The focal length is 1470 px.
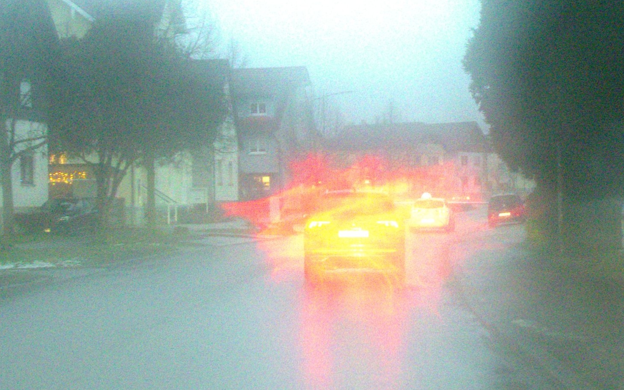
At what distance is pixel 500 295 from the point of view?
71.5ft

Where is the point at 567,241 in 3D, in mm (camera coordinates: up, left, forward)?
(-1065, -5953, 34366)

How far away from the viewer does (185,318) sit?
58.3 feet

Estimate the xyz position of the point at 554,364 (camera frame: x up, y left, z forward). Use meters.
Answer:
(-1.38, -1.98, 12.07)

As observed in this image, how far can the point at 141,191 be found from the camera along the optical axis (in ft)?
242

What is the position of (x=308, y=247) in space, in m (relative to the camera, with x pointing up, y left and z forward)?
(-0.90, 0.06, 25.14)

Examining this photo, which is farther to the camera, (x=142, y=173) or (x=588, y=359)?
(x=142, y=173)

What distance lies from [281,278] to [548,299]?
687cm

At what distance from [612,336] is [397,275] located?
36.7 feet

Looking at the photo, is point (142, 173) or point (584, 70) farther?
point (142, 173)

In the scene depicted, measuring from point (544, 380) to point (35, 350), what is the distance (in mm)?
5214

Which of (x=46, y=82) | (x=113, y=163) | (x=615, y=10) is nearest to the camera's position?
(x=615, y=10)

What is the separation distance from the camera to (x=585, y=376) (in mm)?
11261

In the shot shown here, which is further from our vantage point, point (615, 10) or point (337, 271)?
point (337, 271)

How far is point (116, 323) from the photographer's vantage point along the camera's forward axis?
17338mm

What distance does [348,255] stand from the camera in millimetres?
25145

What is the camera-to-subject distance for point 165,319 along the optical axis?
17812 millimetres

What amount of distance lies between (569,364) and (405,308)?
42.4 ft

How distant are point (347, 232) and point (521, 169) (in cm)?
1494

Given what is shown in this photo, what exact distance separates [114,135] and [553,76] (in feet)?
131

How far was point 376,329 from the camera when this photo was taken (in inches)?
985

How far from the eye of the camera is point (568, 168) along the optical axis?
33.9 m

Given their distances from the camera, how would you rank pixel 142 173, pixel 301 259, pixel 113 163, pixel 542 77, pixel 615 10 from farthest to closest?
pixel 142 173, pixel 113 163, pixel 301 259, pixel 542 77, pixel 615 10
